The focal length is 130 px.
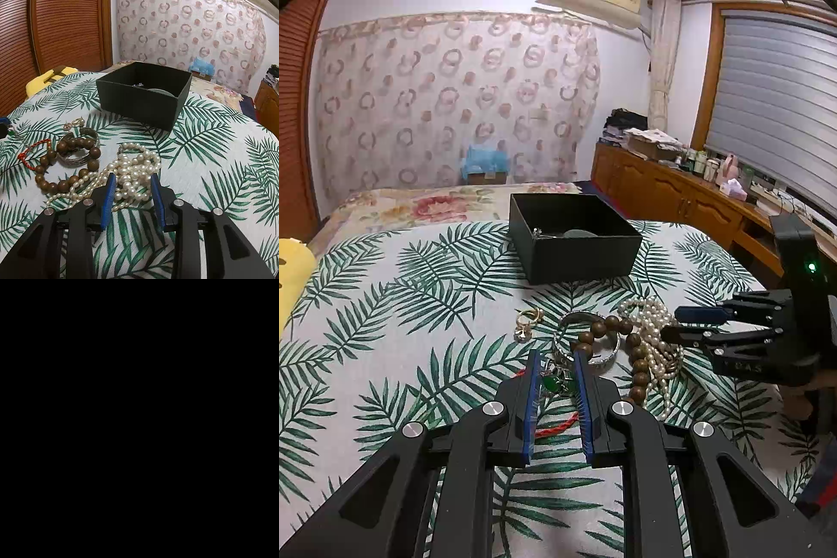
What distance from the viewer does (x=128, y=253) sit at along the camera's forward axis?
8.4cm

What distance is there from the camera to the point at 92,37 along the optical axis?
0.896 meters

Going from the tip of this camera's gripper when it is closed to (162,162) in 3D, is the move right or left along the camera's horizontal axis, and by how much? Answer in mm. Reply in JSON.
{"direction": "right", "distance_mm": 32}

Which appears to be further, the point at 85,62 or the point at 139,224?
the point at 85,62

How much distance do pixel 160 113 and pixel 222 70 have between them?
79.50 inches

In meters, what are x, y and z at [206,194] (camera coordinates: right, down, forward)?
(0.074, 0.060, 0.123)

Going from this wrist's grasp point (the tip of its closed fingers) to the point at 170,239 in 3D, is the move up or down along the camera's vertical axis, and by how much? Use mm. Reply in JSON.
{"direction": "down", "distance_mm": 49}

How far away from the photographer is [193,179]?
0.447 ft

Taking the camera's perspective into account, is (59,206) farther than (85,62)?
No

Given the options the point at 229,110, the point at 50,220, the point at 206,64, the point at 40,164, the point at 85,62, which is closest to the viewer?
the point at 50,220

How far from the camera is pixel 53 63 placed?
68.9cm

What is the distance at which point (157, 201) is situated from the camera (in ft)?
0.272

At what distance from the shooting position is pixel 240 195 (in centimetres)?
11.7

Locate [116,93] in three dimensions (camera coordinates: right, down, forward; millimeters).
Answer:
(-33, -66, 181)

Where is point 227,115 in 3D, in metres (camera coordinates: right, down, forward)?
(0.177, -0.049, 0.221)

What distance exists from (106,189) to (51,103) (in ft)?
0.910

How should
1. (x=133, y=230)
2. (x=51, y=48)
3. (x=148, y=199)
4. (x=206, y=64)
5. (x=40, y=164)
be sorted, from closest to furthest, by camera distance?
1. (x=133, y=230)
2. (x=148, y=199)
3. (x=40, y=164)
4. (x=51, y=48)
5. (x=206, y=64)

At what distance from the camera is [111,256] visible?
0.081 metres

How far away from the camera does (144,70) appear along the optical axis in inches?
10.12

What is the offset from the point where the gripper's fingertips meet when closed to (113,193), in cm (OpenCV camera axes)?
(-1.6, 0.3, -2.6)

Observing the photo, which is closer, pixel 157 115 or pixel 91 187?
pixel 91 187

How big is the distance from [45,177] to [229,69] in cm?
218.9

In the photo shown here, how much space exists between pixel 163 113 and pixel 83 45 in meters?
1.170

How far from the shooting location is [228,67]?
54.04 inches

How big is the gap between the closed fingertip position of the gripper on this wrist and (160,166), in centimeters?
3.4

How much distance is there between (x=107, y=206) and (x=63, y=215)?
0.030 m

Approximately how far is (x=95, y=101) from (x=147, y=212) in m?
0.218
